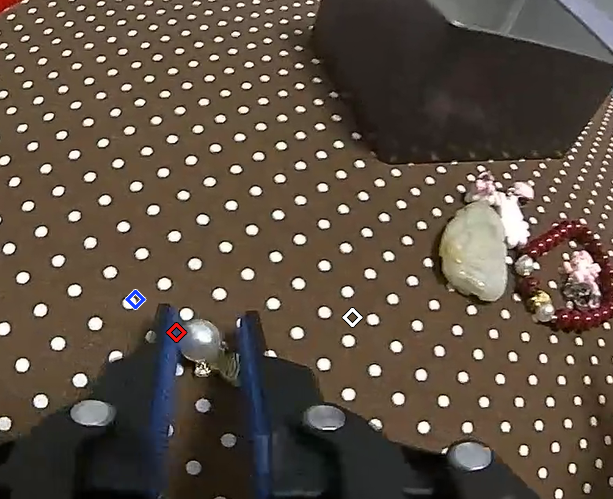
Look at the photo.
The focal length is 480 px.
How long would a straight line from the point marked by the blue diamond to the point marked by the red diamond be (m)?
0.03m
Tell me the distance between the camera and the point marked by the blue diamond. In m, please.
0.13m
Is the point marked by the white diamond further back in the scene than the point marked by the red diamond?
yes
